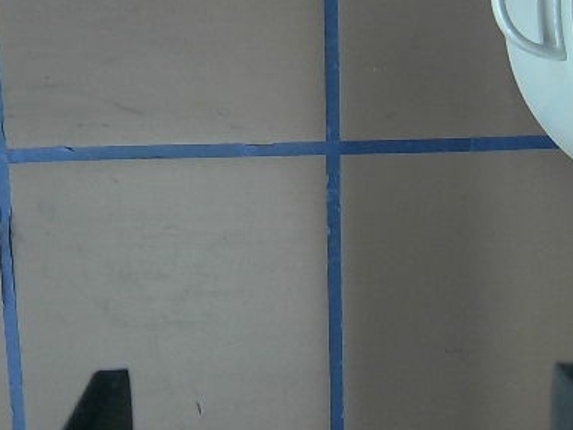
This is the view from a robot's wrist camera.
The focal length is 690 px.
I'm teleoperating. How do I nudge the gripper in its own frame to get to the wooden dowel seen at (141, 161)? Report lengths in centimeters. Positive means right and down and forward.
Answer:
No wooden dowel visible.
